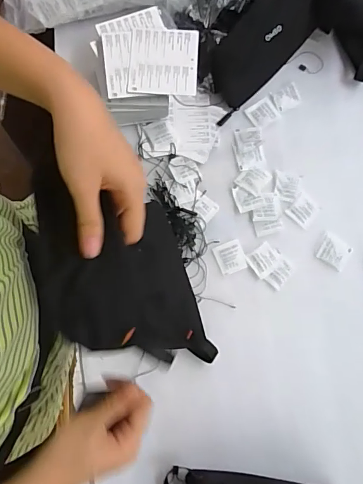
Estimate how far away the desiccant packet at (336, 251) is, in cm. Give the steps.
Edge pixels: (320, 241), (348, 259)
Real size: about 4.5 cm
Size in pixels = sqrt((348 - 320)^2 + (259 - 241)^2) = 33 px
Focal length: about 410 px
Distance = focal length * real size / size in pixels = 410 * 4.5 / 33 = 55.9 cm
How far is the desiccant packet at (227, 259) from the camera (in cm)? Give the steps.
Edge pixels: (224, 242), (236, 272)
Real size: about 4.4 cm
Size in pixels = sqrt((236 - 224)^2 + (272 - 242)^2) = 32 px
Distance = focal length * real size / size in pixels = 410 * 4.4 / 32 = 56.4 cm
